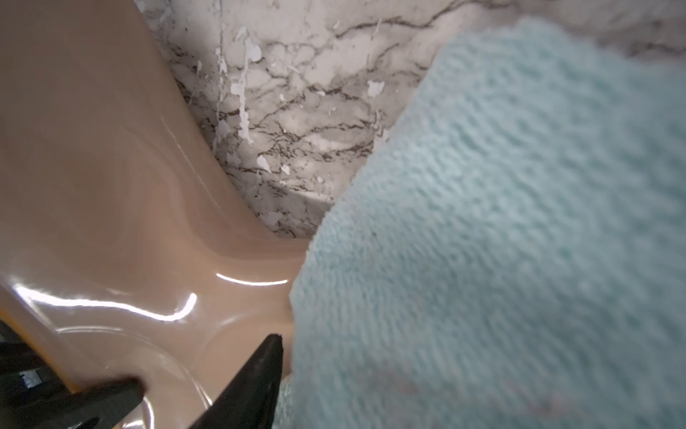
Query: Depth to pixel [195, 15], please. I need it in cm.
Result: roughly 11.7 cm
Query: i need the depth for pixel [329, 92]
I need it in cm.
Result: roughly 10.2 cm
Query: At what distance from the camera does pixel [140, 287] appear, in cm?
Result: roughly 10.7 cm
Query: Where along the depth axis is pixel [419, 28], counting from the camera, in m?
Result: roughly 0.086 m
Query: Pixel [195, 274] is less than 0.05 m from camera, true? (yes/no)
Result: no
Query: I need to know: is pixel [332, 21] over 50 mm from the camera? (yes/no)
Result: yes
